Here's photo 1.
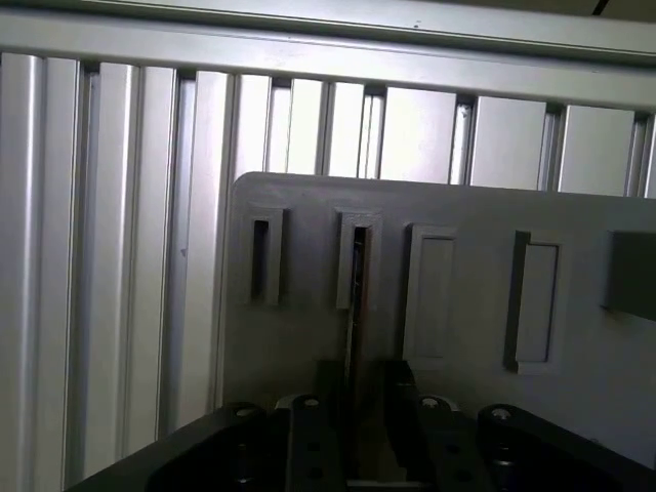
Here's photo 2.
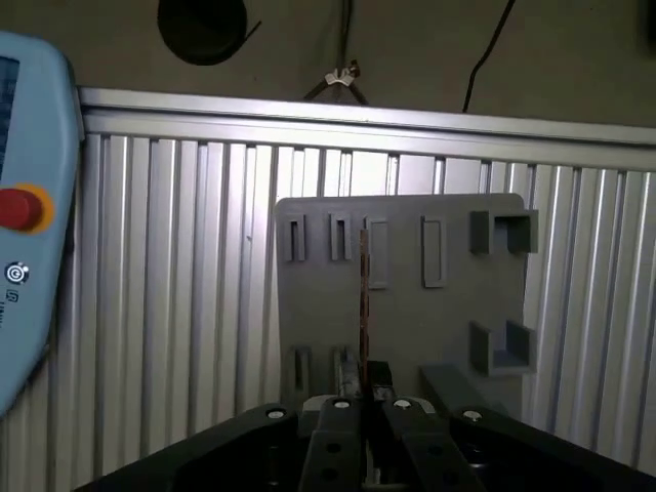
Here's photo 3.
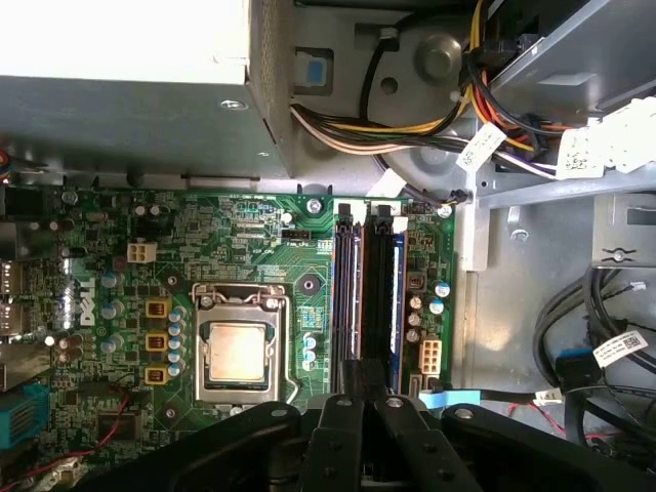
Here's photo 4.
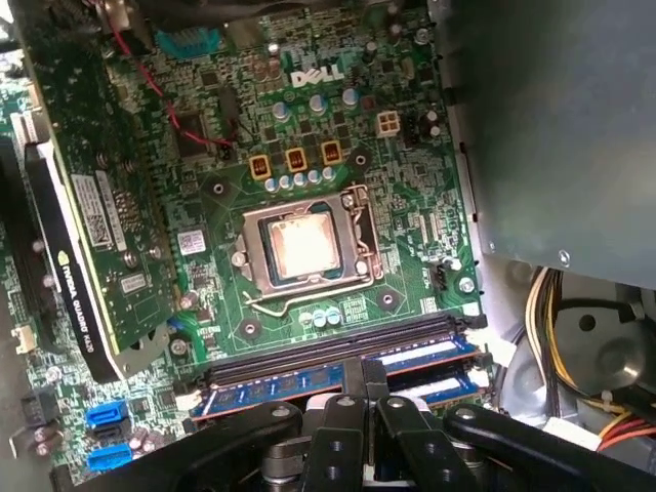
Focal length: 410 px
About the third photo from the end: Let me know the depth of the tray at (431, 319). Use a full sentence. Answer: The estimated depth of the tray at (431, 319) from the camera is 33.8 cm.
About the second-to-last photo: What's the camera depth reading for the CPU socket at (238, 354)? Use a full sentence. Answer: The camera is separated from the CPU socket at (238, 354) by 22.0 cm.
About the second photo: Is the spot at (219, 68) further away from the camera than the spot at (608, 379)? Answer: yep
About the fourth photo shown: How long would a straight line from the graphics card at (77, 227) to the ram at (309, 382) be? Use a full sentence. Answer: From the graphics card at (77, 227) to the ram at (309, 382) it is 11.7 cm.
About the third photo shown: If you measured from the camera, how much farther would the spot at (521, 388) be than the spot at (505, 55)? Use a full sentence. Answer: From the viewpoint, the spot at (521, 388) is farther than the spot at (505, 55) by approximately 8.7 cm.
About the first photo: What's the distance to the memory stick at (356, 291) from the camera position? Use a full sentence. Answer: Along the camera's viewing axis, the memory stick at (356, 291) is 15.4 cm out.
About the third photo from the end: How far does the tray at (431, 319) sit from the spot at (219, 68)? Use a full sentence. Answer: The tray at (431, 319) lies at a distance from the spot at (219, 68) of about 102.9 cm.
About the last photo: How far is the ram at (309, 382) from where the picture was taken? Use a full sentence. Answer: The ram at (309, 382) appears at a camera distance of 19.2 cm.
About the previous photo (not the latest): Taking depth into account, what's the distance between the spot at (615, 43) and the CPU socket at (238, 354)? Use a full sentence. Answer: The actual distance between the spot at (615, 43) and the CPU socket at (238, 354) is close to 21.1 cm.
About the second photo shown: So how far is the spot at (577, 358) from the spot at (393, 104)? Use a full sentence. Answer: A string stretched from the spot at (577, 358) to the spot at (393, 104) would measure 92.1 cm.
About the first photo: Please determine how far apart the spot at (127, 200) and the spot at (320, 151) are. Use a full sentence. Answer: The Euclidean distance from the spot at (127, 200) to the spot at (320, 151) measures 8.4 cm.
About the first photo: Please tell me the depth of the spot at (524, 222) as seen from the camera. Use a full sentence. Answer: Looking through the camera, the spot at (524, 222) is about 16.6 cm away.
